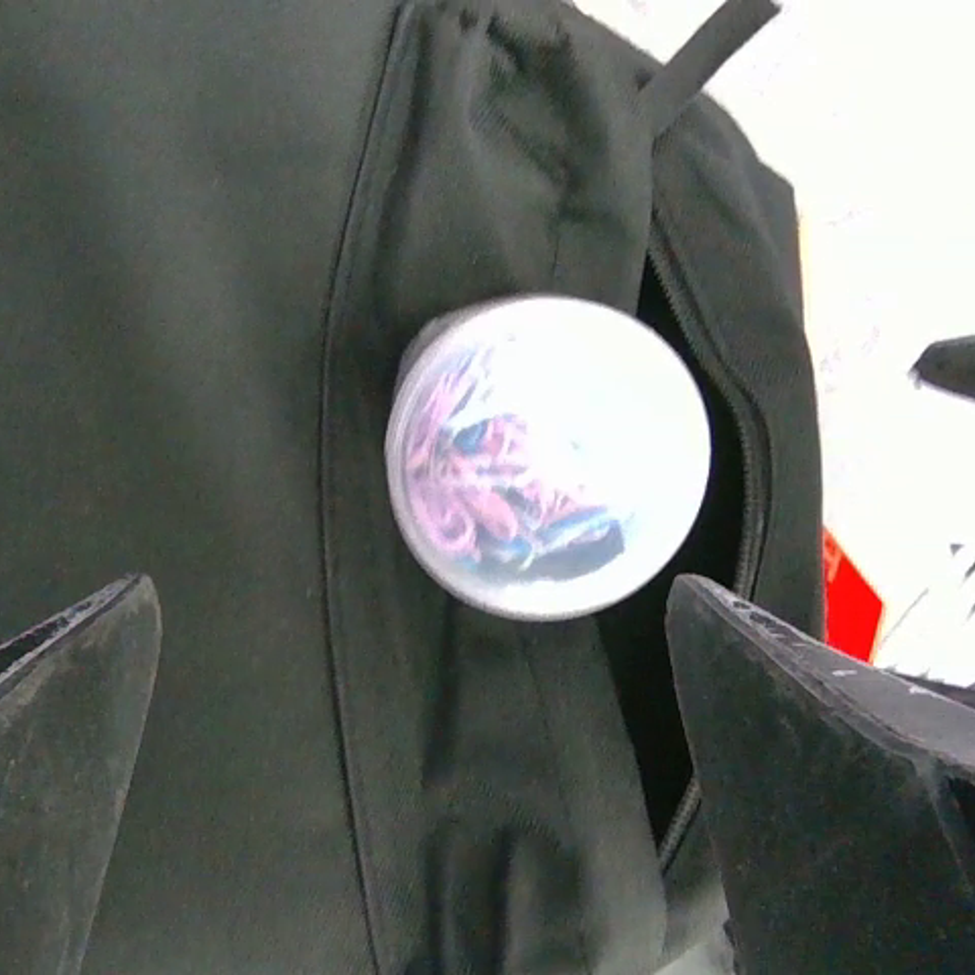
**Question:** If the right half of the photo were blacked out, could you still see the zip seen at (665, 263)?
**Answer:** no

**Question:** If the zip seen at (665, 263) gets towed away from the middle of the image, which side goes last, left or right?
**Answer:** left

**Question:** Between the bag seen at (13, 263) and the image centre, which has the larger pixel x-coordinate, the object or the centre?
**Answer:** the centre

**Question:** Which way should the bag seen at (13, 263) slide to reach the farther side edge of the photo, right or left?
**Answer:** right

